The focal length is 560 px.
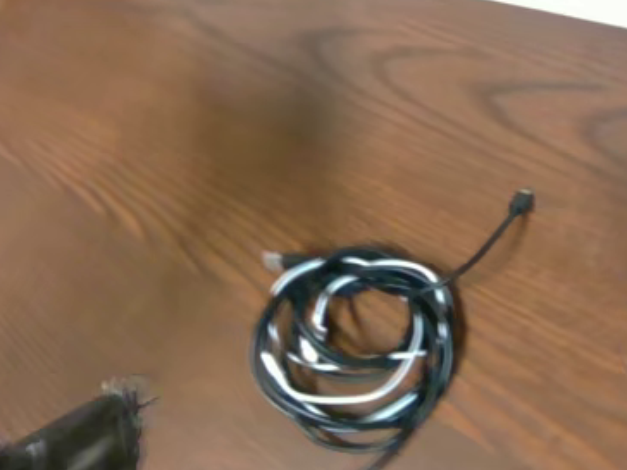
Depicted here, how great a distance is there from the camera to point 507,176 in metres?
0.41

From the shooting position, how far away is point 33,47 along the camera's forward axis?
0.76 meters

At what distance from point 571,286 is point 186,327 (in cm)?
29.0

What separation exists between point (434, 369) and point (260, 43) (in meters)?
0.40

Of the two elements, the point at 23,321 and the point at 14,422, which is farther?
the point at 23,321

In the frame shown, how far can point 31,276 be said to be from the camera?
0.55m

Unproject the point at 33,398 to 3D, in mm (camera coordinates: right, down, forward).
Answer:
(-221, 131, 480)

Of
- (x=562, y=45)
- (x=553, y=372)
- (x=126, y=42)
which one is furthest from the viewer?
(x=126, y=42)

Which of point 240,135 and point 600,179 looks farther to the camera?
point 240,135

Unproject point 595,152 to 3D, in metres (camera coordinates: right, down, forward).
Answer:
(0.209, -0.062, 0.391)

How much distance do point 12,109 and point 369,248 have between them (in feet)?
1.69

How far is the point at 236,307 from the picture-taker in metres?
0.45

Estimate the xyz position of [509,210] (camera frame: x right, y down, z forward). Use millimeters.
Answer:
(142, -18, 391)

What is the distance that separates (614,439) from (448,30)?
373mm

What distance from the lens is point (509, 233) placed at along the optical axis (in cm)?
38.7

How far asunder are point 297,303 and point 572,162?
0.23 m

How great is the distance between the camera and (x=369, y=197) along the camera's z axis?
1.472 feet

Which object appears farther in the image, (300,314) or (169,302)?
(169,302)

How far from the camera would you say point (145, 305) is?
1.581ft

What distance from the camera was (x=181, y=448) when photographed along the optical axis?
407 mm

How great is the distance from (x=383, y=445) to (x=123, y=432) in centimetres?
27.9

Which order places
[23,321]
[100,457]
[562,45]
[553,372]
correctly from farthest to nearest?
[23,321] > [562,45] > [553,372] > [100,457]

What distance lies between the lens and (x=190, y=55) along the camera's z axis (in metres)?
0.63
